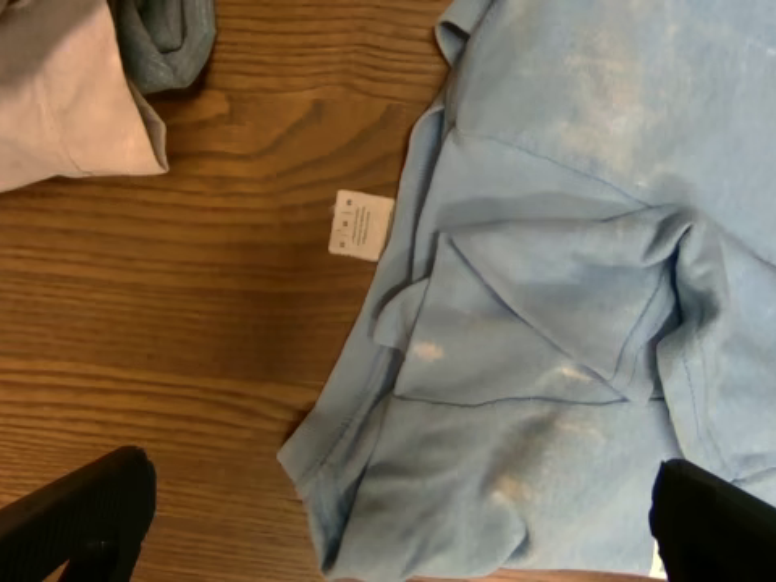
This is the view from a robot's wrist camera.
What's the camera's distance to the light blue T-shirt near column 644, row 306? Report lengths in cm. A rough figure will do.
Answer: 20
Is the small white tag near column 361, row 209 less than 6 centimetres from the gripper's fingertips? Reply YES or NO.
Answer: NO
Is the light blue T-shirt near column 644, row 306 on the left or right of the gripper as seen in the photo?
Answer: right
